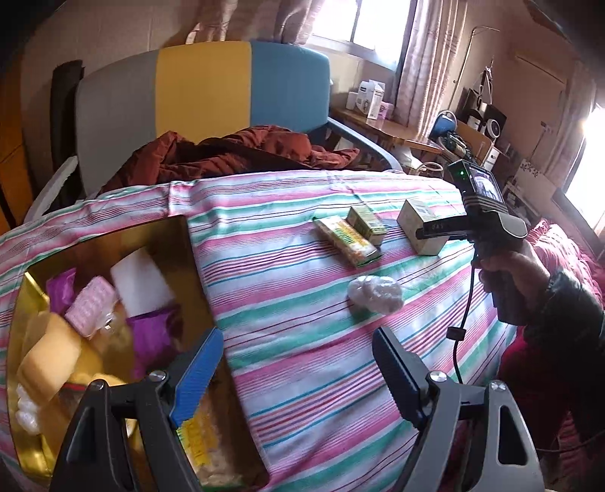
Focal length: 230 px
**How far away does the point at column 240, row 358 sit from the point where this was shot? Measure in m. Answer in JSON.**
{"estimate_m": 0.206}

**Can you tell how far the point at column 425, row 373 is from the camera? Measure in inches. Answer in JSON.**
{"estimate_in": 2.9}

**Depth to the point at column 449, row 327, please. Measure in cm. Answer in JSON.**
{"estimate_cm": 24.2}

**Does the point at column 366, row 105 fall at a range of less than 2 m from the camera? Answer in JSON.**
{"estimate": true}

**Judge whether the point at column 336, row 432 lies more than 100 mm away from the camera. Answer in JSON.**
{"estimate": true}

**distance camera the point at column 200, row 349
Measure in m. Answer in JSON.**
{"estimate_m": 0.092}

